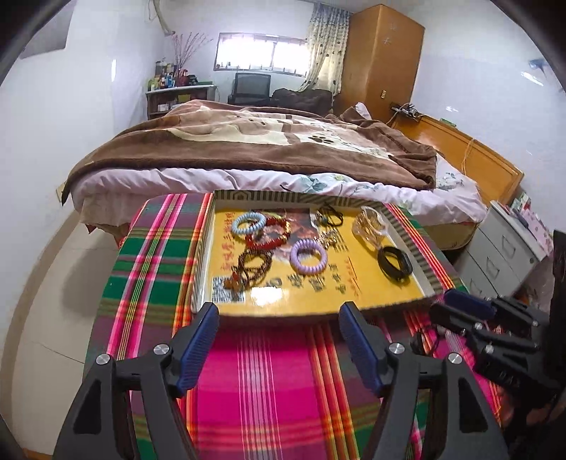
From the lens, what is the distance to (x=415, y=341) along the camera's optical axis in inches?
8.24

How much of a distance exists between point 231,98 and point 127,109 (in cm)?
112.9

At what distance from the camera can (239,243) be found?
0.302 metres

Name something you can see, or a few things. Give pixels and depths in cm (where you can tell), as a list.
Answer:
- shallow yellow tray (354, 287): 27.1 cm
- plaid cloth (156, 262): 25.7 cm
- clear bracelet (371, 223)
- black band (394, 264)
- pale blue coil band (248, 222)
- red bead bracelet (270, 232)

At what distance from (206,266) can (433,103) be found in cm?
226.6

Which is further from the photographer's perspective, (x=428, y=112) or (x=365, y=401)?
(x=428, y=112)

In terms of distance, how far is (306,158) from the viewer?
74.9 cm

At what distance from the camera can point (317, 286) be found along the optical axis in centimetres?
26.4

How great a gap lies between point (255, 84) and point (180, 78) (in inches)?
35.57

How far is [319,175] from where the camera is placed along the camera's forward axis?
2.142 feet

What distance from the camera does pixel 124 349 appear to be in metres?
0.165

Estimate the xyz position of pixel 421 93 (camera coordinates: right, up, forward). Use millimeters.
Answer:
(1395, 1534, 1402)

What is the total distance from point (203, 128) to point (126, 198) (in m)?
0.454

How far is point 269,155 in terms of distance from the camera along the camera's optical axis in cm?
70.4

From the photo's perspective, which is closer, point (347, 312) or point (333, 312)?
point (347, 312)

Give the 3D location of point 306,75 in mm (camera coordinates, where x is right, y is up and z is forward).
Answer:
(313, 2075, 2011)

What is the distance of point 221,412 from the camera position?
0.145 metres

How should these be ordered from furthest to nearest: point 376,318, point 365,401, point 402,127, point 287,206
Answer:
point 402,127
point 287,206
point 376,318
point 365,401
